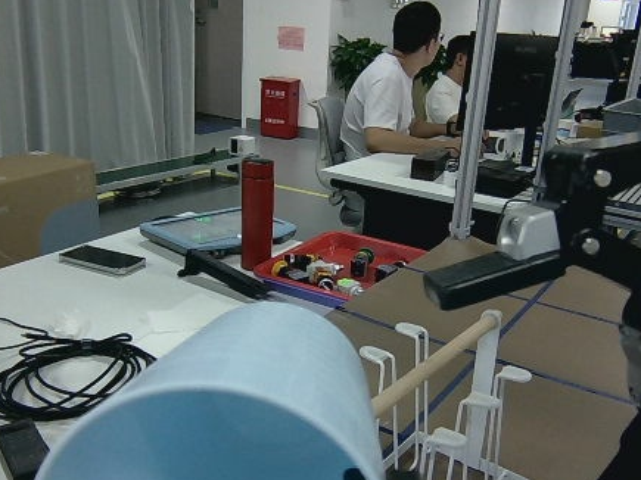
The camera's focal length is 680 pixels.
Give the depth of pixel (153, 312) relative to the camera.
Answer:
Roughly 117.9 cm from the viewpoint.
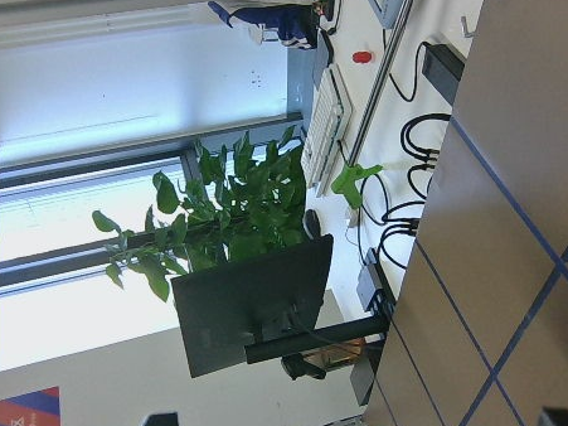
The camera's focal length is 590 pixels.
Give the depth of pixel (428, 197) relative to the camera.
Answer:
Roughly 82.7 cm from the viewpoint.
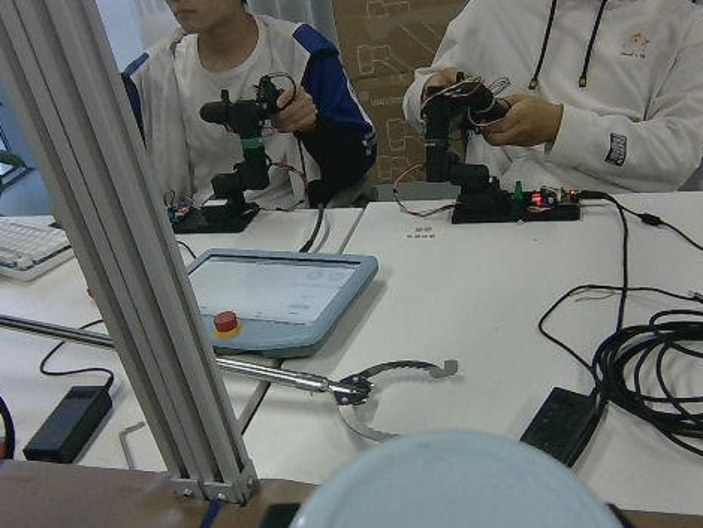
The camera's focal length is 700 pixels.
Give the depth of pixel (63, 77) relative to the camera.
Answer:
Roughly 40.5 cm from the viewpoint.
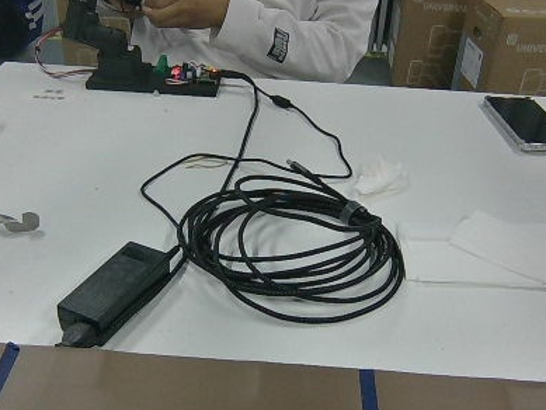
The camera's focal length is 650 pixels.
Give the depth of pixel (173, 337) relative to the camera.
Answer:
Roughly 56.1 cm from the viewpoint.
